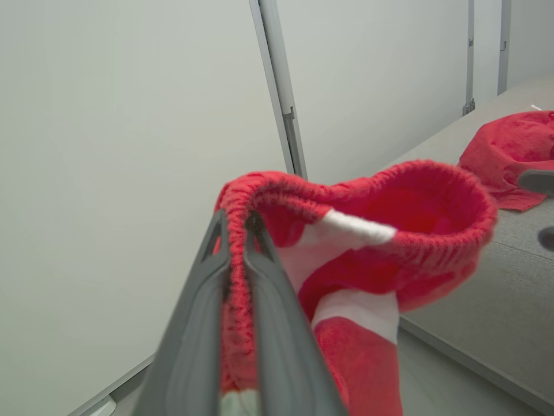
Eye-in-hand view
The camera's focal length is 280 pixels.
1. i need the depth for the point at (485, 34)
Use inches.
approx. 49.4 in
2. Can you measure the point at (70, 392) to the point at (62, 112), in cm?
approx. 59.9 cm
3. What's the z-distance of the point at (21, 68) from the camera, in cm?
approx. 39.2 cm
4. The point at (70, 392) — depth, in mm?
approx. 571 mm
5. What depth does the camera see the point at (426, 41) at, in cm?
approx. 108.8 cm
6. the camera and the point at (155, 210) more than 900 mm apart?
no
